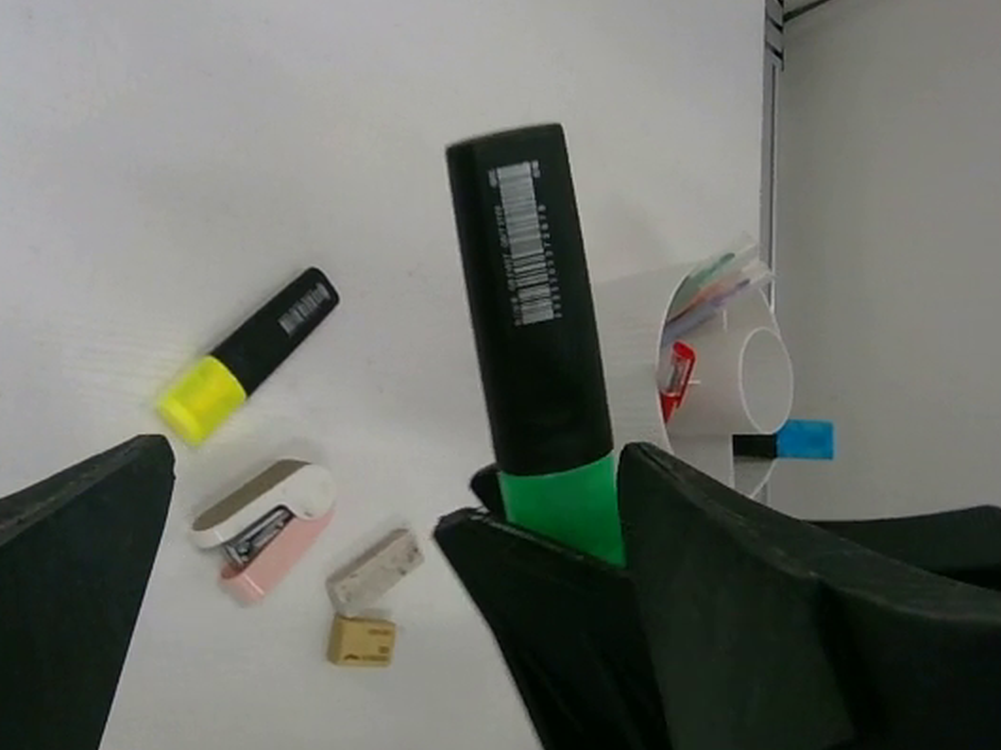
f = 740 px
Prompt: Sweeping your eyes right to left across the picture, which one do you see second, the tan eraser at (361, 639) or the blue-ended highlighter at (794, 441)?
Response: The tan eraser

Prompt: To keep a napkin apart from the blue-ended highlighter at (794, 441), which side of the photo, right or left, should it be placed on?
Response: Left

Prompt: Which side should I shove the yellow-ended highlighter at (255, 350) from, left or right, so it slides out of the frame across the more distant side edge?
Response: Left

